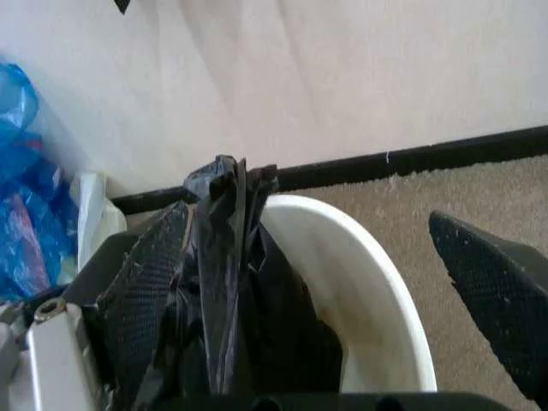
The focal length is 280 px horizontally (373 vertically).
How far is the surface at x=383, y=133 from where the picture was taken?
[A] 9 in [B] 20 in
B
Depth check: which is nearer the camera, the surface at x=130, y=105 or the surface at x=444, y=366?
[A] the surface at x=130, y=105 [B] the surface at x=444, y=366
B
The surface at x=465, y=333 is how far from the camera?
[A] 27 in [B] 16 in
B
How far off is the surface at x=66, y=270 from whoever took this picture?
[A] 22 in [B] 48 in
A
the depth at the surface at x=28, y=235?
[A] 6 in [B] 11 in [C] 21 in
C
Along the viewing direction, how far away is the surface at x=306, y=191?
[A] 35 in [B] 24 in [C] 16 in
B
Estimate how far the surface at x=383, y=133 lies from the surface at x=465, y=333 in the physical scene.
[A] 7 in [B] 11 in [C] 17 in
B
What's the 3D distance the surface at x=130, y=105 to the surface at x=306, y=191?
[A] 15 in [B] 8 in
A
